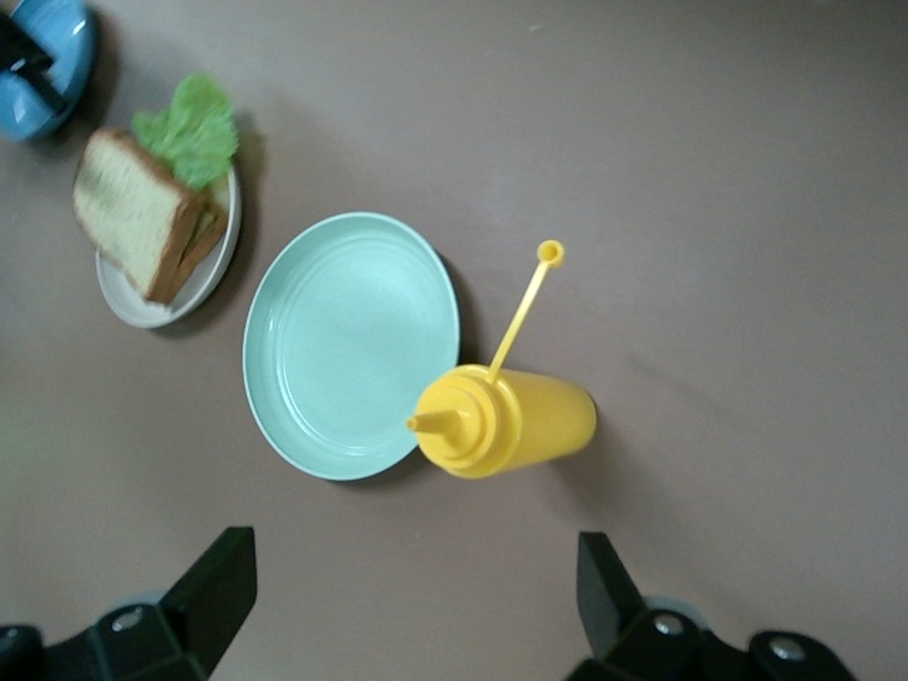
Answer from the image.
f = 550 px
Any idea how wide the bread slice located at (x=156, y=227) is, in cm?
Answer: About 14.4 cm.
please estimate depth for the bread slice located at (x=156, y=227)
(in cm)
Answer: About 49.1 cm.
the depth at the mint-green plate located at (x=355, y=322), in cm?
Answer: About 42.8 cm.
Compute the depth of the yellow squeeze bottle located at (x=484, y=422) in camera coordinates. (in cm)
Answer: About 21.5 cm.
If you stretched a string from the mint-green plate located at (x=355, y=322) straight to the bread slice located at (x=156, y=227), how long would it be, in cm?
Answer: About 22.0 cm.
